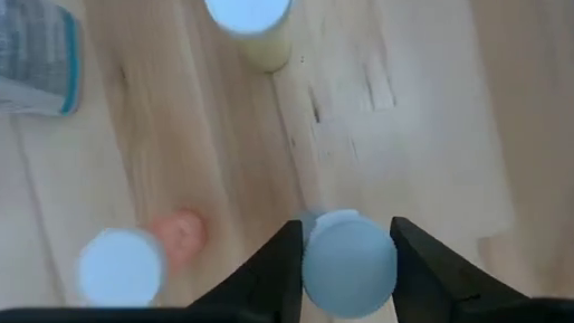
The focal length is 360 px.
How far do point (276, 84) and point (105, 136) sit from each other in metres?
0.086

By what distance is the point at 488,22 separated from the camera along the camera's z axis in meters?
0.171

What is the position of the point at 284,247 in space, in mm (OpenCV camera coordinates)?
(-1, 20, 84)

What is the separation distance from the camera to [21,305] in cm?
17.7

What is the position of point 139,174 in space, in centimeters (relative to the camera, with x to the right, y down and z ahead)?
(-7.1, 0.7, 17.6)

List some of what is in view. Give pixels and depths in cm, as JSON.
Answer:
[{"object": "tiny red-capped bottle", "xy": [179, 230], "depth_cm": 15.4}, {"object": "small pale-blue bottle", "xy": [347, 264], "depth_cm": 8.8}]

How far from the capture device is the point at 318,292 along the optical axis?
88 mm

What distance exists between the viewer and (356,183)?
0.566 feet

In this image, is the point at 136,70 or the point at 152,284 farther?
the point at 136,70

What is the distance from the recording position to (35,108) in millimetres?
155

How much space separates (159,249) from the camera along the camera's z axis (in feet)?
0.383

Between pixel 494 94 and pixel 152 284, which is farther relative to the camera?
pixel 494 94

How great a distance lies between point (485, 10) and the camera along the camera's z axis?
0.561 feet

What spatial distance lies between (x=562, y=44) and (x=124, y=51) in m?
0.211

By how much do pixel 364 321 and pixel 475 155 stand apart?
0.317 ft

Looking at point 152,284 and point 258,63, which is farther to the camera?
point 258,63

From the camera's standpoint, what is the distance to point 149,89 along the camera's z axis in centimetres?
17.7

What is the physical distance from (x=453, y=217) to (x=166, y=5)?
0.171m
